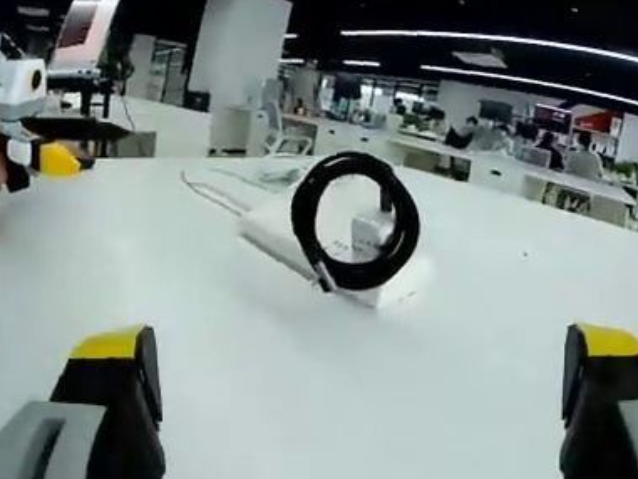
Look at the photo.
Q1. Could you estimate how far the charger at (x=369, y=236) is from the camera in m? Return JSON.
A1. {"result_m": 0.275}

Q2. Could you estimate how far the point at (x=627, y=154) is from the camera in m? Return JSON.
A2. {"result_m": 3.479}

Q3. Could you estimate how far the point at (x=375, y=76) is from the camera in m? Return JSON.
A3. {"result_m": 4.874}

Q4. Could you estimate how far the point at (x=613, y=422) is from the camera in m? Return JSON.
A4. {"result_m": 0.049}

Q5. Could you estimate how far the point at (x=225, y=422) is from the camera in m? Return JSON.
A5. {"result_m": 0.167}

